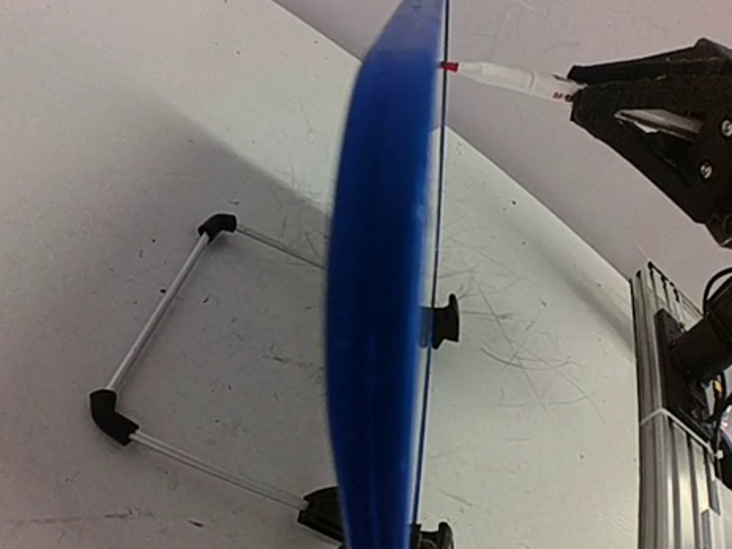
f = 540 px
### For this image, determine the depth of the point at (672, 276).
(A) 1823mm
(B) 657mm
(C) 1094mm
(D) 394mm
(B) 657mm

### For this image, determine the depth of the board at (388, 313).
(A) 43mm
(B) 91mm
(A) 43mm

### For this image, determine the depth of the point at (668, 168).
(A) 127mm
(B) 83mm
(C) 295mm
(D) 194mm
(D) 194mm

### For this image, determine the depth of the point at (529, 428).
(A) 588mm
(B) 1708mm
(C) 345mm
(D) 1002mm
(C) 345mm

